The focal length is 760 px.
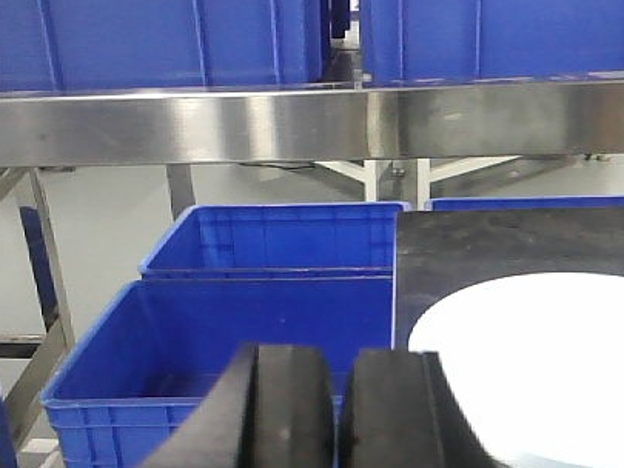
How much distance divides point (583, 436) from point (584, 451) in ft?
0.039

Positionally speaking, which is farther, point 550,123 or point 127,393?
point 127,393

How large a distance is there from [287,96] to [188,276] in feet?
2.035

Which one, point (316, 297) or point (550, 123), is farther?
point (316, 297)

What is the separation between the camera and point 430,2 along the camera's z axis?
2.110 feet

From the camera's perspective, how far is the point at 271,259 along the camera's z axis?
4.894 feet

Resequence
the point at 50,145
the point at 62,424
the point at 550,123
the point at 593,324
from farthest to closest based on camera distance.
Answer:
the point at 62,424, the point at 50,145, the point at 550,123, the point at 593,324

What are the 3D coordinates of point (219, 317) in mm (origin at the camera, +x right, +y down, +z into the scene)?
(-144, 132, 1180)

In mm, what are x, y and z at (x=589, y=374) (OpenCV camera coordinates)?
(143, 73, 390)

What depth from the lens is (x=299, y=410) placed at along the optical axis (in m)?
0.099

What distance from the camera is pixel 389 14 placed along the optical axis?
2.136 ft

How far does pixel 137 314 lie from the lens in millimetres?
1138

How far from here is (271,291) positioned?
3.793 ft

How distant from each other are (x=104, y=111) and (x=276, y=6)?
0.561ft

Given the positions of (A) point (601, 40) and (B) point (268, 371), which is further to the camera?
(A) point (601, 40)

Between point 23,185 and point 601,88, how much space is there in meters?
1.158

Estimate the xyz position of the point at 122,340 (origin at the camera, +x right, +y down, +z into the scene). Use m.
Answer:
(-0.269, 0.153, 1.077)

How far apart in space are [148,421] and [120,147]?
35.5 centimetres

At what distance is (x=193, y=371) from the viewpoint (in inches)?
47.65

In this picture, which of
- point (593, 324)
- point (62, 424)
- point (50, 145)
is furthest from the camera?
point (62, 424)

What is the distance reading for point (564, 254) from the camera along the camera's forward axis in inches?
20.96

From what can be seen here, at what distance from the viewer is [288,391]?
0.103m

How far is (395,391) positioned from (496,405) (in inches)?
11.37
